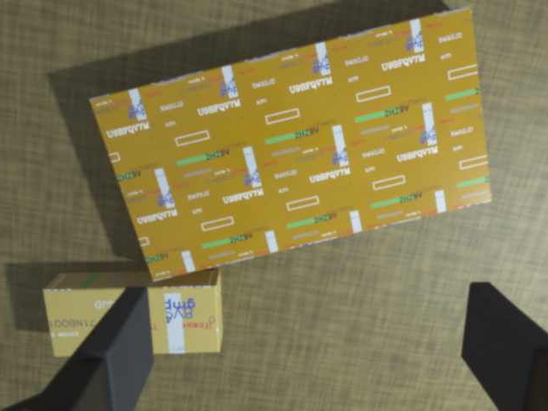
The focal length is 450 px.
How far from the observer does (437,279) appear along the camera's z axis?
30.7 centimetres

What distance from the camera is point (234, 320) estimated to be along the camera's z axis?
1.023ft

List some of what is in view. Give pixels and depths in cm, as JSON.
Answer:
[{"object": "box", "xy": [300, 144], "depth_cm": 25.4}]

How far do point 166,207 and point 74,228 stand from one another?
0.239 feet

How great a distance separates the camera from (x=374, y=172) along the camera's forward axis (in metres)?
0.260

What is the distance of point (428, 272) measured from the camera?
305 mm

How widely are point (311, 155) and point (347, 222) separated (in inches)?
1.83

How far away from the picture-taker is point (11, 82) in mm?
266

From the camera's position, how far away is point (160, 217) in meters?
0.265

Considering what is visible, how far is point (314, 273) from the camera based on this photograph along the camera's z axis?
303 millimetres

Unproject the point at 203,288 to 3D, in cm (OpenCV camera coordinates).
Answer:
(-4.4, 5.2, 27.7)

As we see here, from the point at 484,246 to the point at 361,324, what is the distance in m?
0.100

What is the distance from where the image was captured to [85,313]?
0.280m

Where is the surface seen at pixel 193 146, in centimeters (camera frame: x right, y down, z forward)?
(-4.5, -3.3, 25.4)
